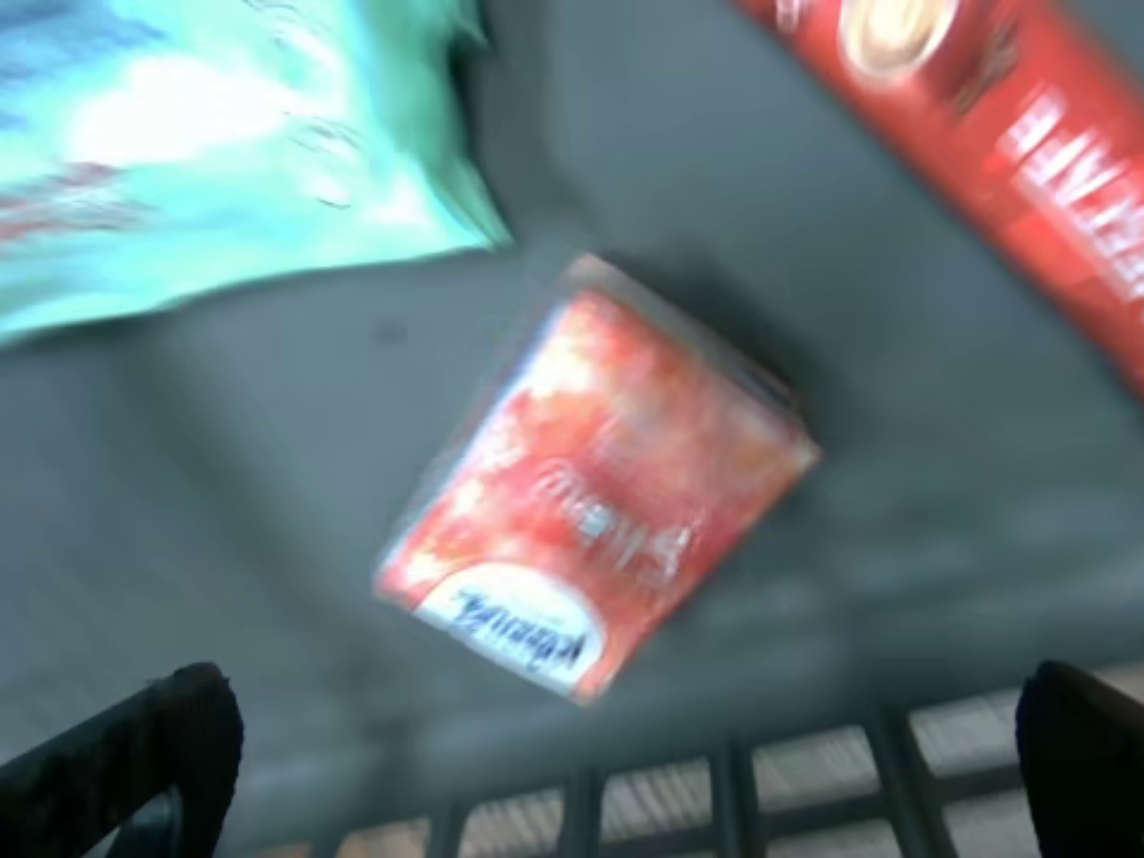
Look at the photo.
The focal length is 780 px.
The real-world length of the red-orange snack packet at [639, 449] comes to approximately 7.5cm.
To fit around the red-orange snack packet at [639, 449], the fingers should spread 5.0cm.
